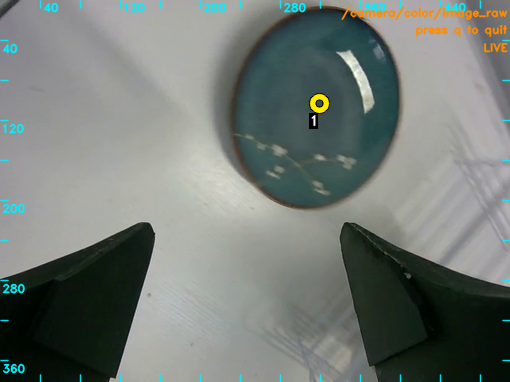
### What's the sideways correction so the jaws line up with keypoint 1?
Centering the tool tip on keypoint 1 calls for a sideways translation of 7.4 centimeters to the right.

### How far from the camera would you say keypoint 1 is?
The image puts keypoint 1 at a depth of 34.3 centimeters.

